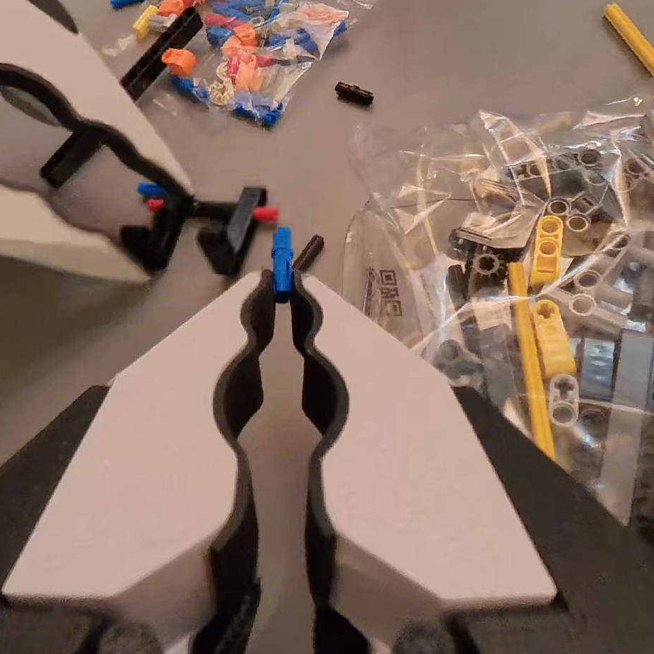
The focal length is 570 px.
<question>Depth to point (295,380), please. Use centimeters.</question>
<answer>19 cm</answer>
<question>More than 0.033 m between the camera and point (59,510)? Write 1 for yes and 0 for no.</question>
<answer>1</answer>
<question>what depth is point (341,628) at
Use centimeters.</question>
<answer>15 cm</answer>
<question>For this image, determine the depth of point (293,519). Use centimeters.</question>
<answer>17 cm</answer>
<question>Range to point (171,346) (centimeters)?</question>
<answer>10 cm</answer>
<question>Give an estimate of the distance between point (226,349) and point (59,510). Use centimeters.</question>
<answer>4 cm</answer>
